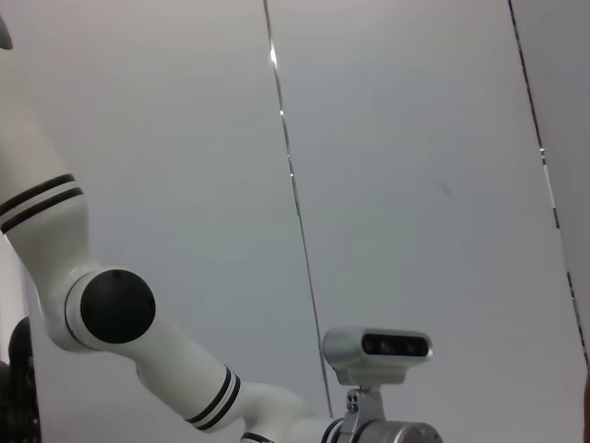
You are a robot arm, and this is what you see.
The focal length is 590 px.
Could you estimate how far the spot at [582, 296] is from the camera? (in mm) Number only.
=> 896
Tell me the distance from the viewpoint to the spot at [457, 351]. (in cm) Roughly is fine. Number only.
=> 87
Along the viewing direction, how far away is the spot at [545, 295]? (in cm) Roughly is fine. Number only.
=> 90
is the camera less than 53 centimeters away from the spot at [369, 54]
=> No.
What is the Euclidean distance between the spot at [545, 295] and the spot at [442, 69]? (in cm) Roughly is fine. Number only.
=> 38
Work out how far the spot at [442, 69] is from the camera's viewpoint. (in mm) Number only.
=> 955
